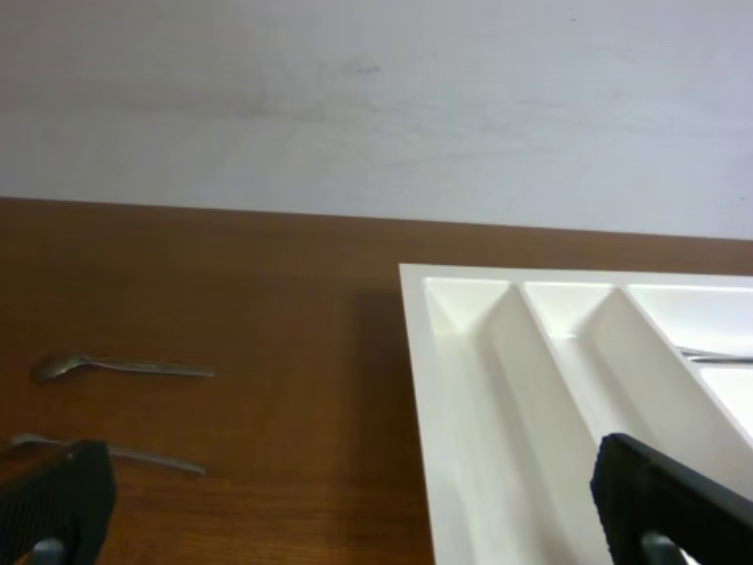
<question>As a diptych made by cutting this image in two, which panel omits the thin metal utensil at <19, 440>, left or right?</question>
<answer>right</answer>
<question>Would the NumPy slice img[:, :img.shape[1] // 2] include the metal spoon at <54, 366>?</question>
<answer>yes</answer>
<question>Swiping the thin metal utensil at <19, 440> toward the gripper: left or right, from the camera's view?</question>
<answer>right</answer>
